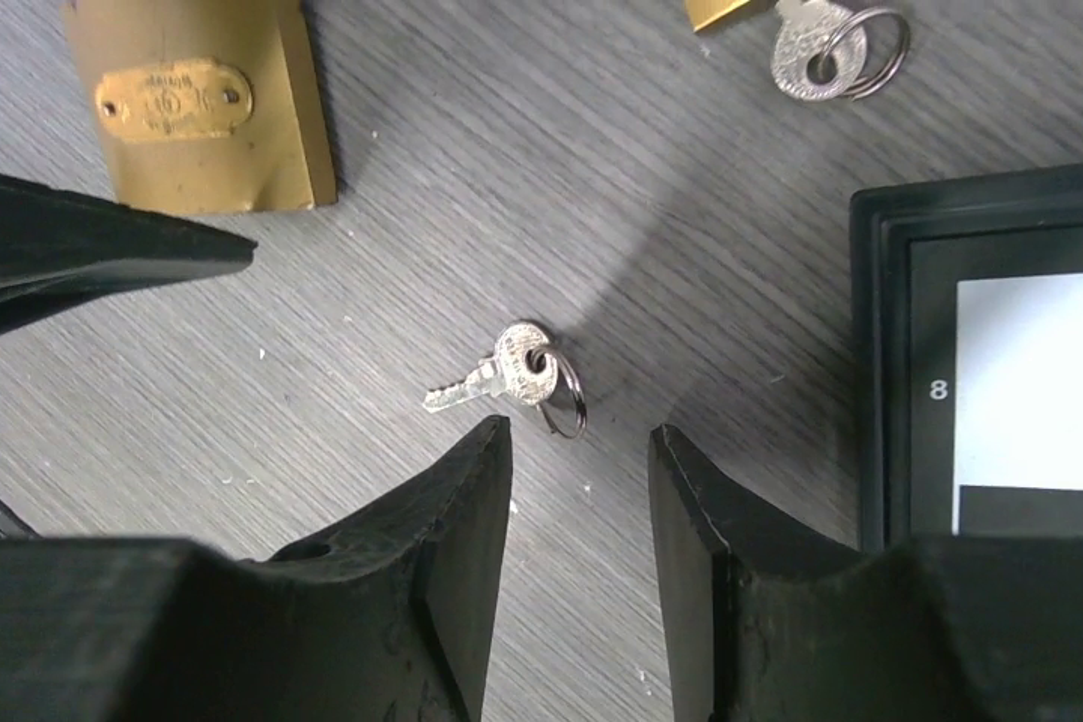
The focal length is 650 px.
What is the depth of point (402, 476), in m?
0.187
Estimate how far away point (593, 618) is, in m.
0.180
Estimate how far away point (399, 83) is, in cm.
14.5
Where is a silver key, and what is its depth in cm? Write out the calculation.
Pixel: (797, 30)
Edge pixels: (774, 47), (866, 55)
Span in the image = √((866 − 774)² + (55 − 47)²) = 92 px
True span ≈ 1.5 cm
Distance from the camera = focal length × true span / span in the image = 650 × 1.5 / 92 = 10.6 cm
